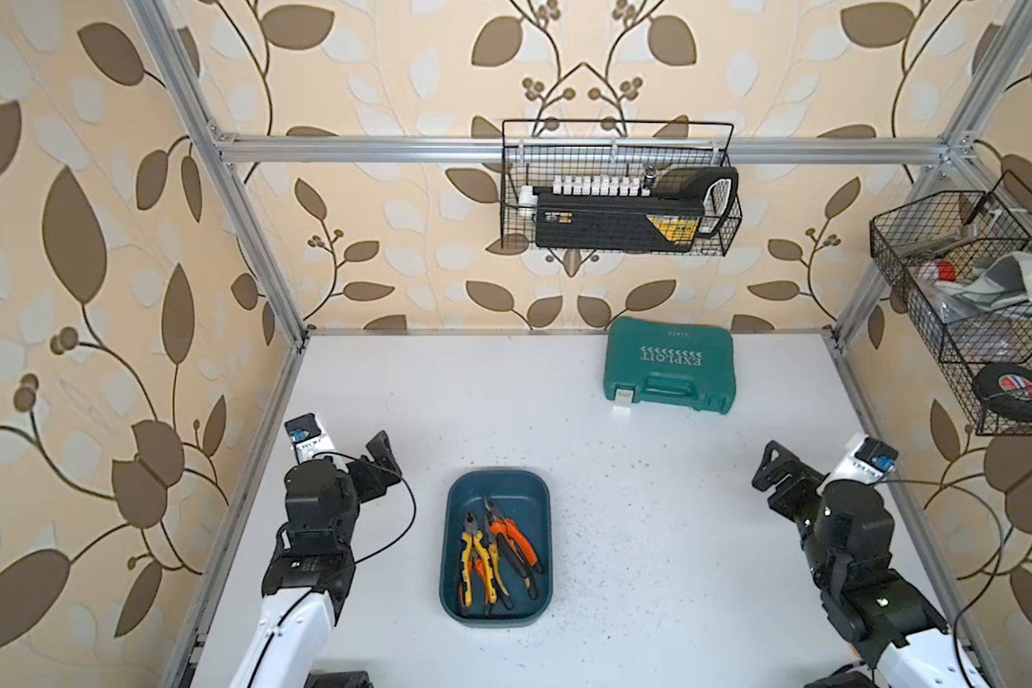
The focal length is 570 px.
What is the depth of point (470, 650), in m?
0.83
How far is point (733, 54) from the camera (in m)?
0.84
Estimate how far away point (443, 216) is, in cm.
105.2
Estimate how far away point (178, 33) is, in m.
0.83
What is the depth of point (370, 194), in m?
1.01
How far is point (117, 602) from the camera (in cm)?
75.9
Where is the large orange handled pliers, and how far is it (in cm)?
(511, 538), 91.5 cm
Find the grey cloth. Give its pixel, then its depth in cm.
(1018, 278), 65.0 cm
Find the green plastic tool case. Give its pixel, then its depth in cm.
(646, 360), 112.2 cm
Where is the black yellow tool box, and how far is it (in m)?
(668, 219), 0.853 m
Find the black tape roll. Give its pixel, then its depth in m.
(1016, 393), 0.734 m
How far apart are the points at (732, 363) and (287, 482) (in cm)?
85.3
